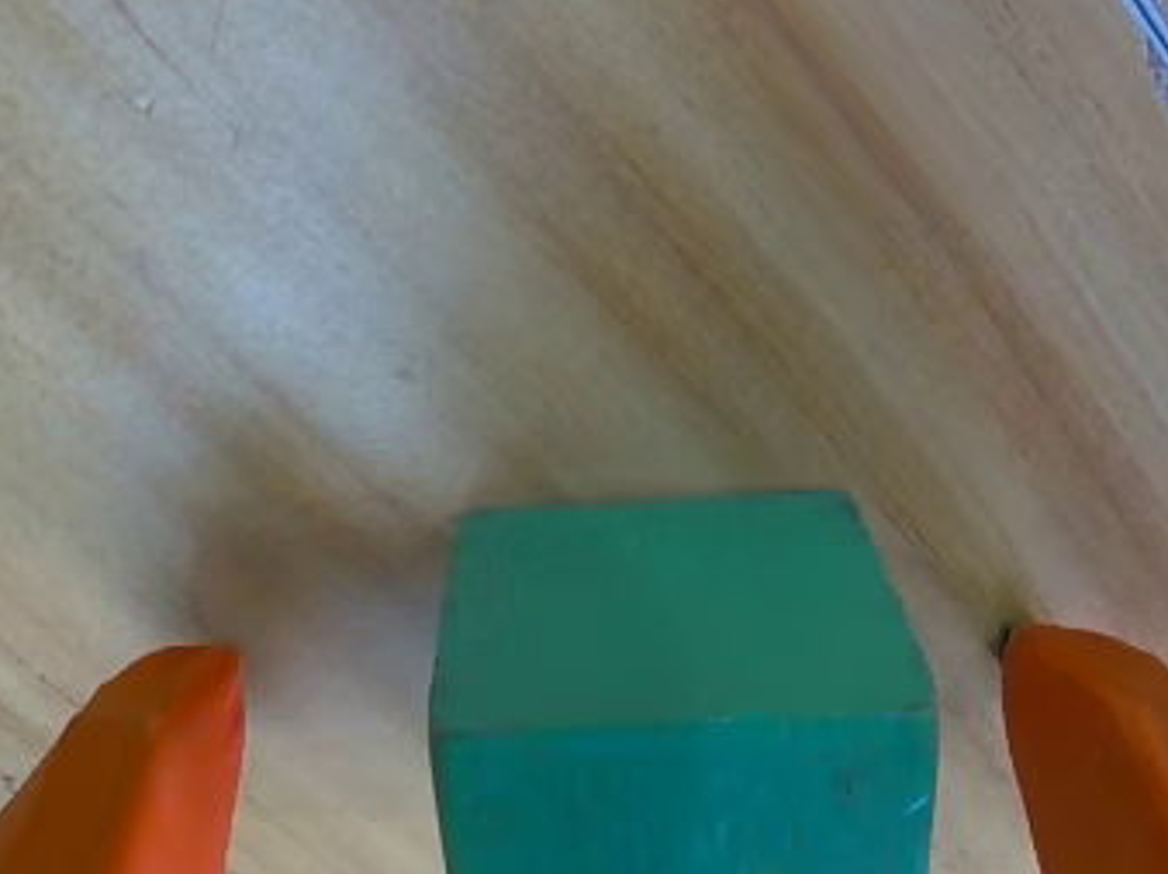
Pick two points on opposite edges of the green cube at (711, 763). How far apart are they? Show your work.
Actual span ~ 3.8 cm
Endpoints: (437, 776), (938, 753)
Span in pixels = sqrt((938 - 437)**2 + (776 - 753)**2) = 502 px
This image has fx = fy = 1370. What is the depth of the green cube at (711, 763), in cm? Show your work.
Distance from the camera = focal length * actual span / span in pixels = 1370 * 3.8 / 502 = 10.4 cm
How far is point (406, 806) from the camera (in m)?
0.160
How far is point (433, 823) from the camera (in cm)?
16.1
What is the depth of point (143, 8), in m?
0.117
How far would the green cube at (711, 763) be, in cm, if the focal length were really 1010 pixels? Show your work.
Distance from the camera = focal length * actual span / span in pixels = 1010 * 3.8 / 502 = 7.6 cm
